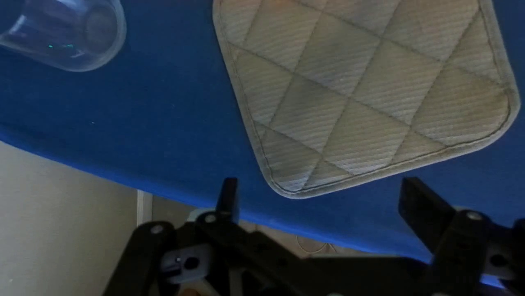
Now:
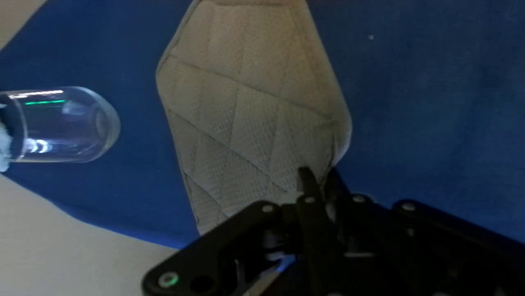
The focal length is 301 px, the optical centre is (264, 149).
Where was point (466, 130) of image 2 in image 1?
out of view
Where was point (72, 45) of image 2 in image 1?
out of view
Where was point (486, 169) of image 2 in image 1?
out of view
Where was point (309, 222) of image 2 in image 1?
on the gripper
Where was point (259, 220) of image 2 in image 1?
on the gripper
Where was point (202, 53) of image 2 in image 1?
out of view
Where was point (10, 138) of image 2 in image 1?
out of view
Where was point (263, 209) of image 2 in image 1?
on the gripper
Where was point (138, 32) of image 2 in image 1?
out of view
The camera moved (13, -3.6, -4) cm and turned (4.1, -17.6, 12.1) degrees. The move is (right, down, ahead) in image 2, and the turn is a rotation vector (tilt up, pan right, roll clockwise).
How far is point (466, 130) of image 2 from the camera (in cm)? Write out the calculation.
Match in image 1: out of view, so can't triangulate
Depth by eye ≈ 19.7 cm
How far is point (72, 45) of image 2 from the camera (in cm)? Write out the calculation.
Match in image 1: out of view, so can't triangulate
Depth by eye ≈ 41.1 cm
